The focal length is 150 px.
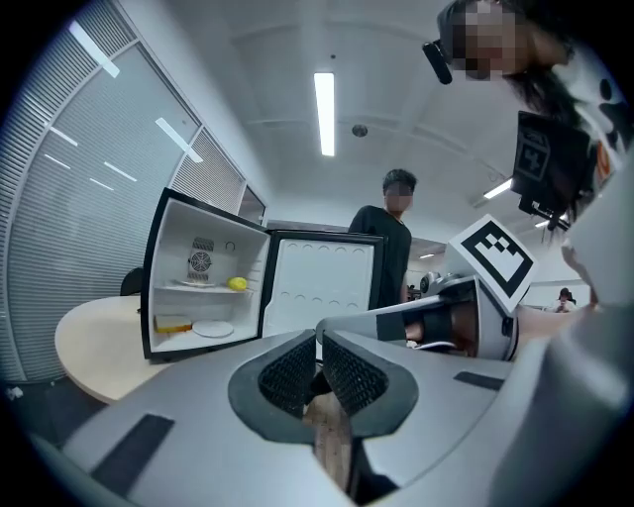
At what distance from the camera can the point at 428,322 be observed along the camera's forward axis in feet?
0.275

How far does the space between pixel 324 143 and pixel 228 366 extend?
2.398 m

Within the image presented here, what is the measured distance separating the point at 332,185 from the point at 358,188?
1.844 ft

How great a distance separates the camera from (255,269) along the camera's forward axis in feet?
1.940

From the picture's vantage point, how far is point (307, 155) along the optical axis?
2.921 meters

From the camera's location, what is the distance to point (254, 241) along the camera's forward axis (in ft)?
2.047

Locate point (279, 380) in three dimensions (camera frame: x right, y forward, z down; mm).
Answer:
(-21, 66, 69)

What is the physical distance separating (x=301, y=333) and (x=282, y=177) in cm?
378.8

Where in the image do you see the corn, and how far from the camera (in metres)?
(239, 284), 0.496 metres

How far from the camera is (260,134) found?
2156 mm

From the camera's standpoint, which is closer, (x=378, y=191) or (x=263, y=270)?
(x=263, y=270)

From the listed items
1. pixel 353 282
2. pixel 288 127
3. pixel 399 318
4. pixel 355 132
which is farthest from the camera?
pixel 288 127

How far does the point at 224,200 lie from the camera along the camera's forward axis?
5.824 feet

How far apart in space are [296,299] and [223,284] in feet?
1.230

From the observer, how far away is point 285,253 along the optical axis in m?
0.546

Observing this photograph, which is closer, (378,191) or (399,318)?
(399,318)

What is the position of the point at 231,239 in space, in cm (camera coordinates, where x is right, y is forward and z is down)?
(-40.6, 64.1, -7.0)

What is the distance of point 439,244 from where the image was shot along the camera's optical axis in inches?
112.64
